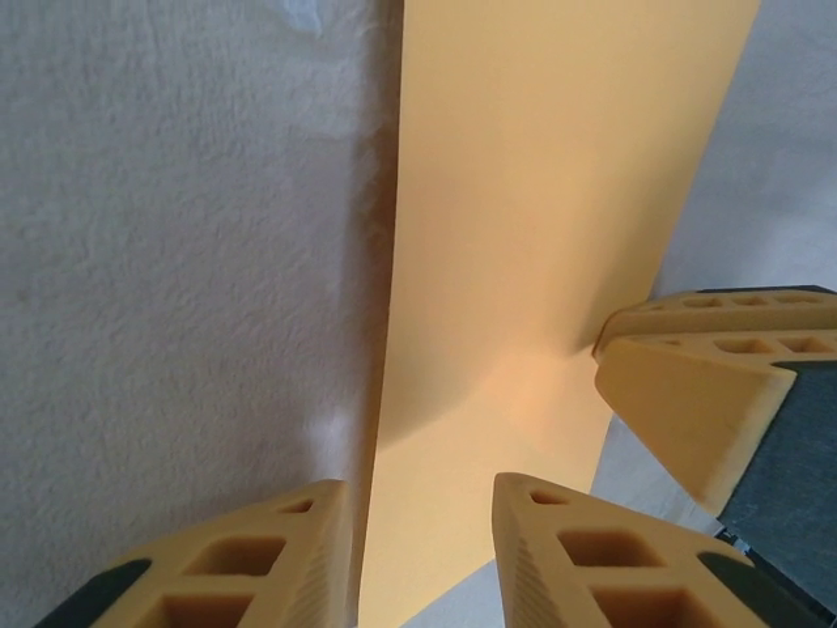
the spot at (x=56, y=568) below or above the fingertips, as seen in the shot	below
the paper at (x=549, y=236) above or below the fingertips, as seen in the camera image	above
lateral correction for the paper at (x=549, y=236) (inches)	1.1 to the right
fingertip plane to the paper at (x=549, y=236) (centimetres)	3.7
